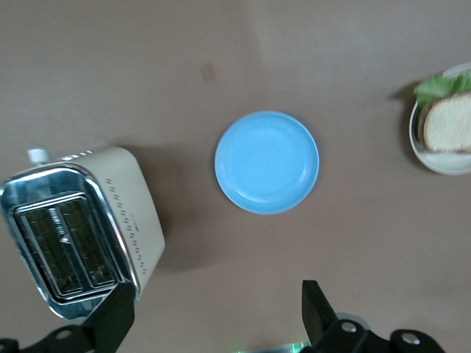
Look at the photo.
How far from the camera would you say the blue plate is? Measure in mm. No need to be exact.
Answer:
Approximately 555mm
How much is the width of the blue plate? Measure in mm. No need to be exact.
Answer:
Approximately 199mm
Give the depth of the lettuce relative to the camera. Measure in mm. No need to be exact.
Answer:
Approximately 505mm
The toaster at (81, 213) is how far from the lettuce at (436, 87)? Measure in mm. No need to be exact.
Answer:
Approximately 631mm
